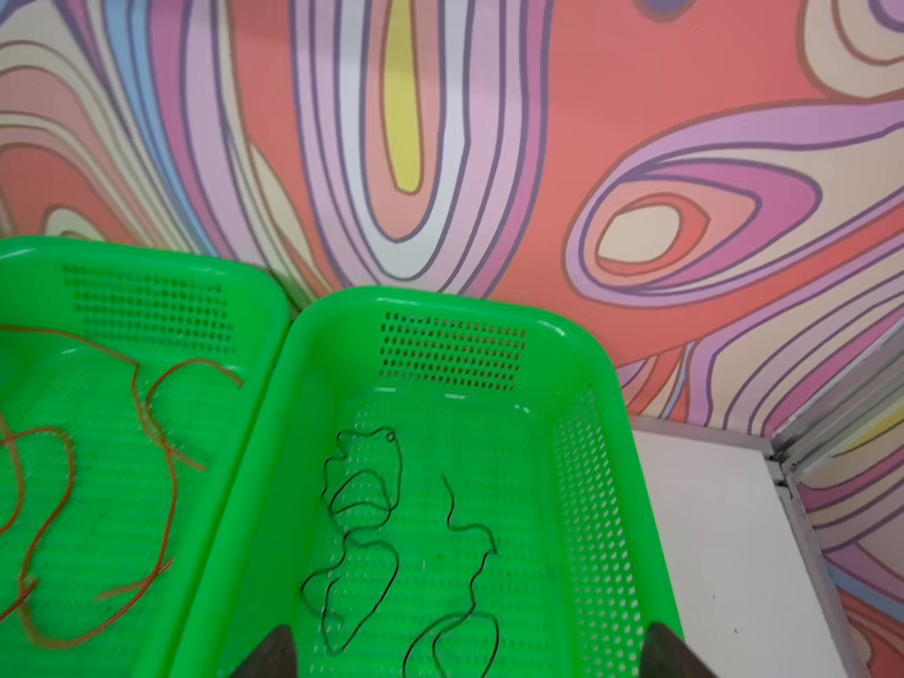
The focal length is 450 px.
Left or right: where is the perforated green plastic basket located at (x=480, y=386) relative to the jaws?
It's right for the perforated green plastic basket located at (x=480, y=386).
How far does the arm still need to advance before the fingertips are even with the perforated green plastic basket located at (x=480, y=386), in millimetres?
339 millimeters along the approach axis.
